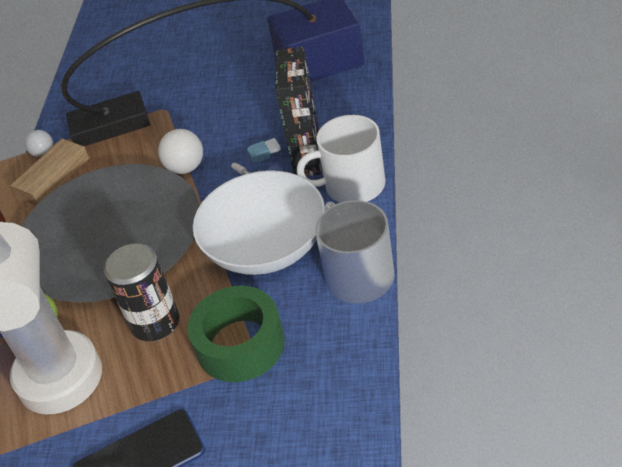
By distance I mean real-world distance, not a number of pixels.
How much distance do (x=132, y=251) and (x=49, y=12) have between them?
2422mm

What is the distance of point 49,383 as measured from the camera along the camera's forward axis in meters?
1.145

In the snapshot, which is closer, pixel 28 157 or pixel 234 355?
pixel 234 355

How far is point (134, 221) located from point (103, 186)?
9.2cm

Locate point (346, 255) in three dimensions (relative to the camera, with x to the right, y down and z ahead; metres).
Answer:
(0.043, 0.027, 1.144)

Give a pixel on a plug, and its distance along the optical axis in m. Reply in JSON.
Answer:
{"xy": [263, 150], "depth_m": 1.416}

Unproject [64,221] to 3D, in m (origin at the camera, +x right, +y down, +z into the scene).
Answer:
(-0.361, -0.018, 1.386)

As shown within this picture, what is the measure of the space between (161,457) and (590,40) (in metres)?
2.120

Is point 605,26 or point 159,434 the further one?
point 605,26

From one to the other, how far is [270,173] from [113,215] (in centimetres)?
24.8

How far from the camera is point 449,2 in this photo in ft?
9.859

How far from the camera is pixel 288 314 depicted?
3.979 feet

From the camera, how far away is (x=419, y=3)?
302.7 centimetres

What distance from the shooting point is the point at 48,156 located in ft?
4.810

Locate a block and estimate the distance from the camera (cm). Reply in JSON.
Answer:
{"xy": [50, 171], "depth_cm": 144.1}

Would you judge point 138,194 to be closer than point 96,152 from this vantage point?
Yes

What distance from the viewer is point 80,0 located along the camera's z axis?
11.003 feet

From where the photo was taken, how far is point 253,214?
4.380ft

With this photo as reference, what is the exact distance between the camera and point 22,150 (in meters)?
2.804
